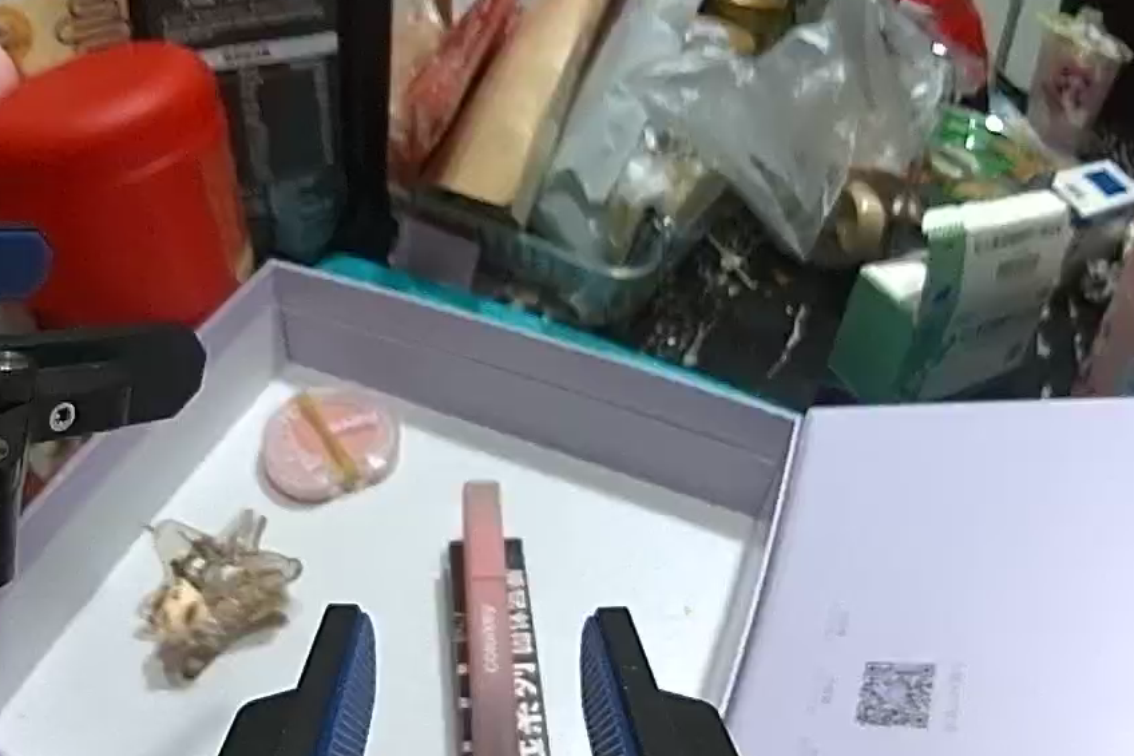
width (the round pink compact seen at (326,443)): 2 in.
